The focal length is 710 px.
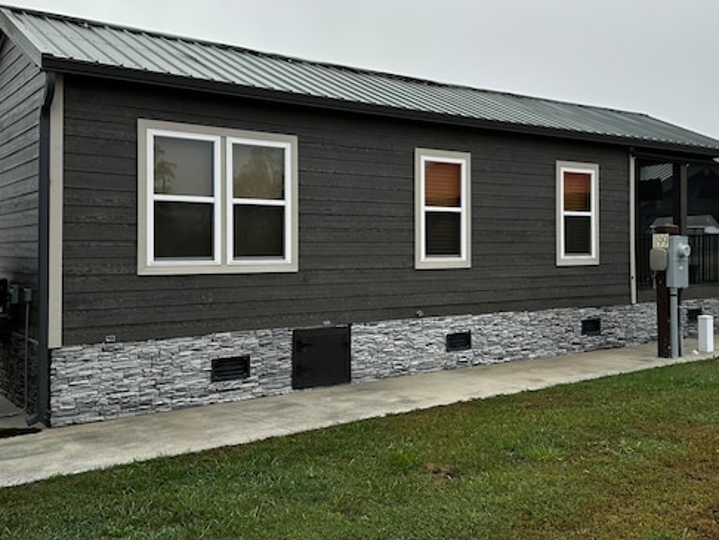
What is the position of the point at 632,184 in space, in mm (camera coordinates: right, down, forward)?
(4337, -1363, 11117)

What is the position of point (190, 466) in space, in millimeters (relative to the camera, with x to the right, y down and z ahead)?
(-1125, 1306, 4835)

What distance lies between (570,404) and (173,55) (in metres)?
5.46

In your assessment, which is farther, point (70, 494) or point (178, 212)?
point (178, 212)

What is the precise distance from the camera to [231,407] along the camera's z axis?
7071 millimetres

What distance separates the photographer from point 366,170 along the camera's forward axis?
8373 mm

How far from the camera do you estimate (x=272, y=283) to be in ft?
25.2

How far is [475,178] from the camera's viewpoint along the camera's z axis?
939 centimetres

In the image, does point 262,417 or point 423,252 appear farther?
point 423,252

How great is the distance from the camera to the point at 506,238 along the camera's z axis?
969 cm

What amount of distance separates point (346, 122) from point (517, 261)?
326cm

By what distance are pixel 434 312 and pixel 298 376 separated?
2.09 metres

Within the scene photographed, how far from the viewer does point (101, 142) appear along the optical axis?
6.57 meters

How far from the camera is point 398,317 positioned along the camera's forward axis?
871cm

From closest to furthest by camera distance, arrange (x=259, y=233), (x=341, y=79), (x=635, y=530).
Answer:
(x=635, y=530) → (x=259, y=233) → (x=341, y=79)

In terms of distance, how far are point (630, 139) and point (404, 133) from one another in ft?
13.6

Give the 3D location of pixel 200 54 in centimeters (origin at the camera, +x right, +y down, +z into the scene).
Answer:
(-184, -250, 819)

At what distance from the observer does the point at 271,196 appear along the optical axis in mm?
7661

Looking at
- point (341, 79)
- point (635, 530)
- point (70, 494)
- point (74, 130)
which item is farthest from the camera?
point (341, 79)

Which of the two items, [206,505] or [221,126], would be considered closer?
[206,505]

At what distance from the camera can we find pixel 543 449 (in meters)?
5.04

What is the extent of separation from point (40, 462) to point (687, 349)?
350 inches

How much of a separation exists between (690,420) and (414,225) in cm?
401
